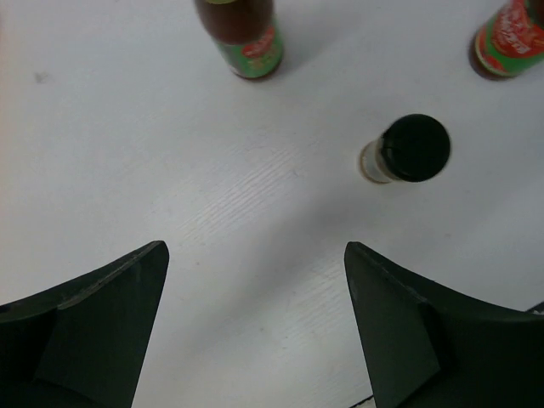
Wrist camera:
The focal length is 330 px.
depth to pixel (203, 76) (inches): 12
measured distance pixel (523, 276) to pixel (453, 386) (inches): 12
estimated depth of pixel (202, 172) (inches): 12
